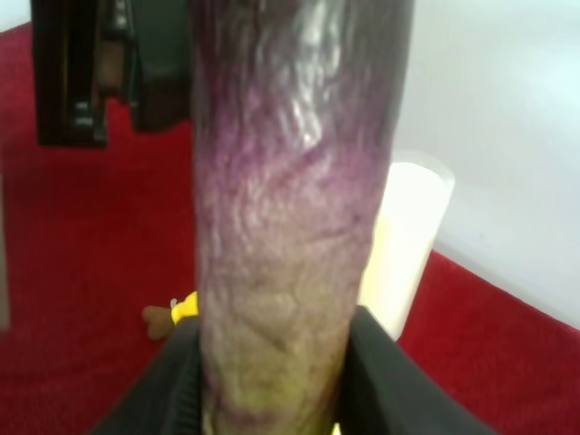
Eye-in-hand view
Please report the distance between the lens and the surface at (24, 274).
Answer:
Depth: 43.7cm.
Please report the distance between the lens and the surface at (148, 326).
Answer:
Depth: 41.2cm.
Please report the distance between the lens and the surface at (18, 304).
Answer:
Depth: 41.8cm.
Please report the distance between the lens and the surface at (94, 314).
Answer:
Depth: 41.7cm.
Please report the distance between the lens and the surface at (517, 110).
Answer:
Depth: 40.4cm.
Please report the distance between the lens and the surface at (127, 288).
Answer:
Depth: 43.3cm.
